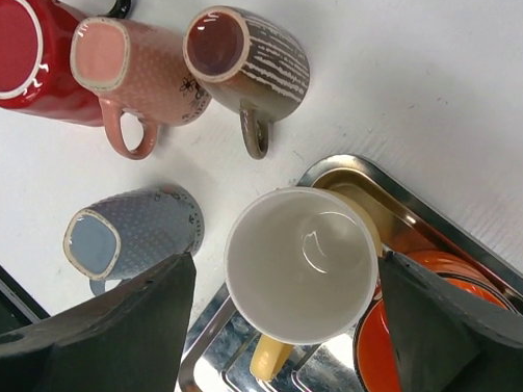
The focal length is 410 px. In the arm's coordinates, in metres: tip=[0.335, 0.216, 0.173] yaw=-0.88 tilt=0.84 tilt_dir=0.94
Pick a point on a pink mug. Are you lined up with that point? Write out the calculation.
Pink mug: pixel (128, 61)
Spot straight below the gripper: (336, 230)
Error right in the image: about -0.118 m
Error up in the image: about 0.102 m
Image right, in the arm's axes = (cos(yaw), sin(yaw)) = (cos(-0.88), sin(-0.88)) = (0.637, -0.771)
Image up, in the arm's axes = (-sin(yaw), cos(yaw)) = (0.771, 0.637)
Move = error right * image right + error up * image up = -0.118 * (0.637, -0.771) + 0.102 * (0.771, 0.637) = (0.003, 0.156) m
Goal = tip + move = (0.335, 0.216) + (0.003, 0.156) = (0.338, 0.372) m
Length of the move = sqrt(0.003^2 + 0.156^2) = 0.156 m
Lined up (within 0.02 m)? 0.156 >= 0.02, so no
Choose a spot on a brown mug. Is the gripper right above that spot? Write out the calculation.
Brown mug: pixel (253, 67)
Spot straight below the gripper: (336, 230)
Error right in the image: about -0.042 m
Error up in the image: about 0.095 m
Image right, in the arm's axes = (cos(yaw), sin(yaw)) = (cos(-0.88), sin(-0.88)) = (0.637, -0.771)
Image up, in the arm's axes = (-sin(yaw), cos(yaw)) = (0.771, 0.637)
Move = error right * image right + error up * image up = -0.042 * (0.637, -0.771) + 0.095 * (0.771, 0.637) = (0.046, 0.093) m
Goal = tip + move = (0.335, 0.216) + (0.046, 0.093) = (0.381, 0.309) m
Length of the move = sqrt(0.046^2 + 0.093^2) = 0.104 m
Lined up (within 0.02 m)? 0.104 >= 0.02, so no
